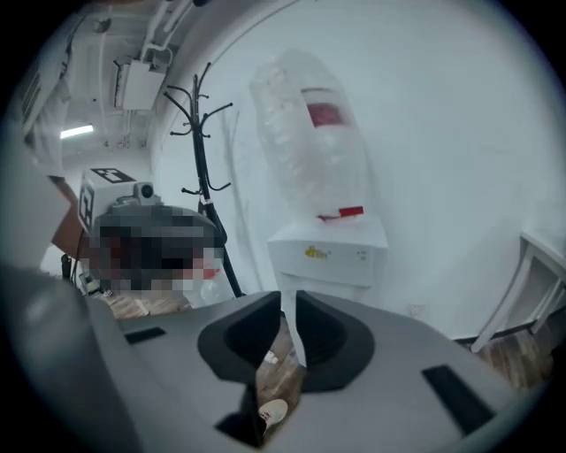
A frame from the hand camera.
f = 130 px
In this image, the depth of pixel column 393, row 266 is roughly 446 millimeters.
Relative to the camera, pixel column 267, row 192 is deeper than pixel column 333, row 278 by 370 millimeters.
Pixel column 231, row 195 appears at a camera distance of 843 millimeters.
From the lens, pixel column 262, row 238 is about 793 millimeters away.
